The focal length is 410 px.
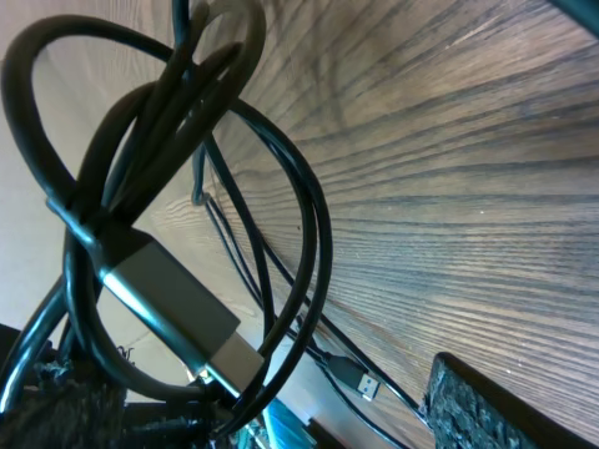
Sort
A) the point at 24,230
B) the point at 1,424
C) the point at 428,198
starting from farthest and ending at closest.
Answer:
the point at 24,230 > the point at 428,198 > the point at 1,424

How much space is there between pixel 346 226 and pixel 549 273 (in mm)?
93

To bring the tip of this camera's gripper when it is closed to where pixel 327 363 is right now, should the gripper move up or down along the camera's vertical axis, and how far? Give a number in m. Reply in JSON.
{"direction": "down", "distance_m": 0.080}

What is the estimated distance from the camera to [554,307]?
0.123 m

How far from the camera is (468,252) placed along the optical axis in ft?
0.458

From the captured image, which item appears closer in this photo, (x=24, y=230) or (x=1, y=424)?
(x=1, y=424)

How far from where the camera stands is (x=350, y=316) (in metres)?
0.253

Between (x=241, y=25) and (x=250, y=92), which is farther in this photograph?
(x=250, y=92)

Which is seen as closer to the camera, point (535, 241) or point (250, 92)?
point (535, 241)

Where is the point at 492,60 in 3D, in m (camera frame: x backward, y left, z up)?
(-0.097, -0.046, 0.039)

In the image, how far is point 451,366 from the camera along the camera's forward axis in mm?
85

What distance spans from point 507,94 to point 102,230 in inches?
3.83

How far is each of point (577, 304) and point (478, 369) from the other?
2.69 inches

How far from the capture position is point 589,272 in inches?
4.25

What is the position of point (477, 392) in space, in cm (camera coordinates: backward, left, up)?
(-7.4, -3.2, -3.0)

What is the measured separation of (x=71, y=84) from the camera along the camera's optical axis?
731 millimetres

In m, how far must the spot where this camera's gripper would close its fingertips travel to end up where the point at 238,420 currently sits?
0.031

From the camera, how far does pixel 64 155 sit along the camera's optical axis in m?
0.814

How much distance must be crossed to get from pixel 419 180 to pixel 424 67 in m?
0.039

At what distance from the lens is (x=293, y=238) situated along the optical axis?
25.9cm

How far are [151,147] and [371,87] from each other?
7.5 centimetres

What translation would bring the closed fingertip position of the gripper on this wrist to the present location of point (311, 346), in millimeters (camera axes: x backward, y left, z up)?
(-253, -14, -70)

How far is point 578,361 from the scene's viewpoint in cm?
12.7

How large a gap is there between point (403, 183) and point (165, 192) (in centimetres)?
45.7

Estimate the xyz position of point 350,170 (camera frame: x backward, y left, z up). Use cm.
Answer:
(-16.8, -2.1, 2.2)

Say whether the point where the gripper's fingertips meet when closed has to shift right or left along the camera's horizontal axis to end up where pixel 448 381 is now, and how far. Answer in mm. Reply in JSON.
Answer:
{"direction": "right", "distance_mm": 35}

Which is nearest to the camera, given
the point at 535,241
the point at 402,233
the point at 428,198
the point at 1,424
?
the point at 1,424
